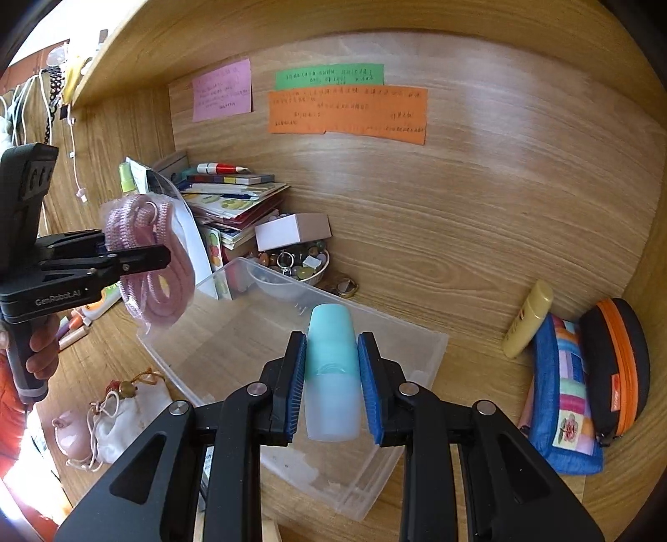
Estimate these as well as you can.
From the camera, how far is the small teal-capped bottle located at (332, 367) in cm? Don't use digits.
ten centimetres
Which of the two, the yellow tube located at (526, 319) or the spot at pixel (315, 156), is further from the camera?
the spot at pixel (315, 156)
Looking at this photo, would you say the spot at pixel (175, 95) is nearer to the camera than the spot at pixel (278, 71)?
no
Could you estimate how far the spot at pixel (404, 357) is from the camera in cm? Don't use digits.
twenty-four centimetres
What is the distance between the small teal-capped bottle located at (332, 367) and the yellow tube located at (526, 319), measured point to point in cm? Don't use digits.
twenty-five centimetres
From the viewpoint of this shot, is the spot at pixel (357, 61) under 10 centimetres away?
no
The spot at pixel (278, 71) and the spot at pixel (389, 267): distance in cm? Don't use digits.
thirty-one centimetres
